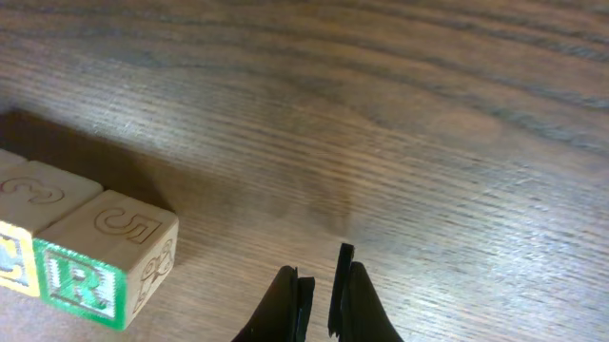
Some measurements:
Pixel (449,239) vs pixel (340,13), which is nearer the lens?
a) pixel (449,239) b) pixel (340,13)

b)

Give me the depth of pixel (358,34).
a) 8.0cm b) 11.4cm

a)

Depth of pixel (85,290) from the viewer?
a) 16.8cm b) 9.5cm

b)

What's the z-distance of pixel (147,83) from the camera?
a) 5.3cm b) 9.5cm

b)

